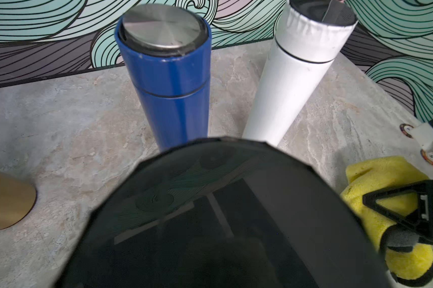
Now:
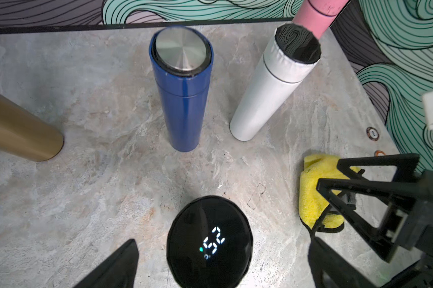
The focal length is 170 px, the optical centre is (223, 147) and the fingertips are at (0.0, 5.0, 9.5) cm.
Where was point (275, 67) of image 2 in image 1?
[297, 45]
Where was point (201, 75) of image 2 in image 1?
[196, 54]
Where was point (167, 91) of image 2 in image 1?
[149, 91]
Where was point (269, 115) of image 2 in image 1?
[291, 120]
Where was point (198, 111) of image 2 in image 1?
[201, 119]
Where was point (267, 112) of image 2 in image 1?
[288, 116]
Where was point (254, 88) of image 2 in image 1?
[268, 87]
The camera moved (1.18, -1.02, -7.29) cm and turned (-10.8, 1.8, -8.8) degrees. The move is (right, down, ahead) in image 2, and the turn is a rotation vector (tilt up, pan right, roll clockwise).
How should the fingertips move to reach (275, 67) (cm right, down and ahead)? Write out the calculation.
Same point in image 1: (297, 45)
Lens distortion: small
With the camera's turn undone = (297, 45) rotated by (10.8, -1.8, 8.8) degrees = (320, 12)
Shift in y = 12 - 67 = -55 px
Pixels from centre = 12 - 147 = -135 px
Depth = (focal length · move down - pixels from centre · move ahead) / shift = (170 · (-1.02) - (-135) · (-7.29)) / (-55) = (-173.4 - 984.15) / (-55) = -1157.55 / (-55) = 21.0 cm
Right of the camera ≈ 6.5 cm
Down from the camera ≈ -9.3 cm
Offset = (right, down, depth) - fingertips = (6.5, -9.3, 21.0) - (0.0, 5.0, 9.5) = (6.5, -14.3, 11.5) cm
Between the fingers? no
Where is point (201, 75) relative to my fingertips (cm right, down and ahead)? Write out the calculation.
Same point in image 1: (196, 54)
Lens distortion: small
With the camera's turn undone = (196, 54) rotated by (10.8, -1.8, 8.8) degrees = (206, 2)
Shift in y = 2 - 75 = -73 px
Pixels from centre = 2 - 147 = -145 px
Depth = (focal length · move down - pixels from centre · move ahead) / shift = (170 · (-1.02) - (-145) · (-7.29)) / (-73) = (-173.4 - 1057.05) / (-73) = -1230.45 / (-73) = 16.9 cm
Right of the camera ≈ -2.1 cm
Down from the camera ≈ -6.7 cm
Offset = (right, down, depth) - fingertips = (-2.1, -6.7, 16.9) - (0.0, 5.0, 9.5) = (-2.1, -11.7, 7.4) cm
Between the fingers? no
